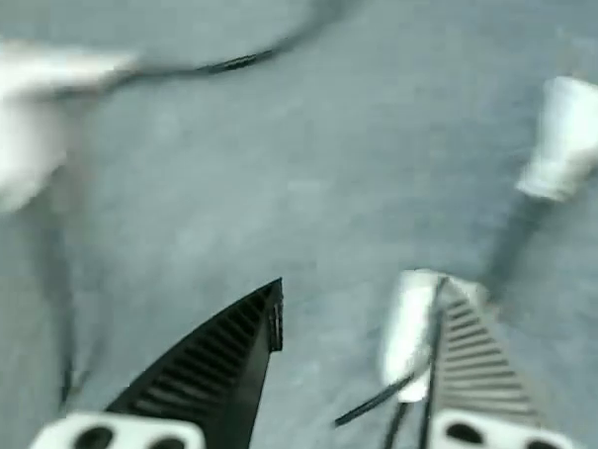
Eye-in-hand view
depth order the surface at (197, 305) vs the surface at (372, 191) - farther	The surface at (197, 305)
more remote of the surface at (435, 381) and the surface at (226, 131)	The surface at (226, 131)
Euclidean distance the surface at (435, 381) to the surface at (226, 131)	12.0 cm
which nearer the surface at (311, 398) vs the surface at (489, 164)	The surface at (489, 164)
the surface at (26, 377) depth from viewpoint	22.6 cm
